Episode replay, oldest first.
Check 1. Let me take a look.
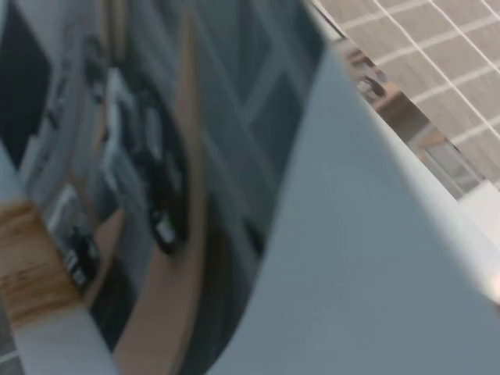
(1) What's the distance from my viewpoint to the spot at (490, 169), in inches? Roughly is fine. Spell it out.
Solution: fifteen inches
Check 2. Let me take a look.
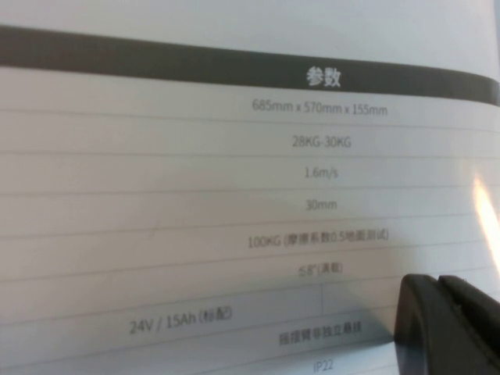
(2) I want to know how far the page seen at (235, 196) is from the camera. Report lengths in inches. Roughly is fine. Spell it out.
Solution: four inches
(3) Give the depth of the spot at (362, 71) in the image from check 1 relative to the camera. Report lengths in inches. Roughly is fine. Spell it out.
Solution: sixteen inches
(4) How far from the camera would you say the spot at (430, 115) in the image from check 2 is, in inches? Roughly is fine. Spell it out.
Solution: five inches
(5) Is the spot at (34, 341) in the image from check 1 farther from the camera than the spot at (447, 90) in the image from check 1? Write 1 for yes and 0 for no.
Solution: 0
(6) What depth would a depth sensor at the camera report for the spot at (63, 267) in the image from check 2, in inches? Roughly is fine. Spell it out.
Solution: four inches
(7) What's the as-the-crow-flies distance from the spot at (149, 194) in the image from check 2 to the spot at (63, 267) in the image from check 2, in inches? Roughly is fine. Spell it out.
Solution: one inch
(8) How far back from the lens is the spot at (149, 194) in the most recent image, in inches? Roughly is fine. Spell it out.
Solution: four inches
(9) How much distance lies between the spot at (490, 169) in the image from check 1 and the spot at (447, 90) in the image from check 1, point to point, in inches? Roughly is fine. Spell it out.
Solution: three inches
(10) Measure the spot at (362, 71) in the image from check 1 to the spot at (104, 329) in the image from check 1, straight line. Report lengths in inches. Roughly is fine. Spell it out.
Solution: twelve inches
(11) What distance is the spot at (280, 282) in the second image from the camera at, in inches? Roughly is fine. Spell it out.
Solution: four inches
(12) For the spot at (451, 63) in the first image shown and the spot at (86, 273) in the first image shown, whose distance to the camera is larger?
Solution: the spot at (451, 63) in the first image shown
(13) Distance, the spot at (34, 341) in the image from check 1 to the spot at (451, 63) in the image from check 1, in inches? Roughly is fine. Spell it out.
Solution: sixteen inches
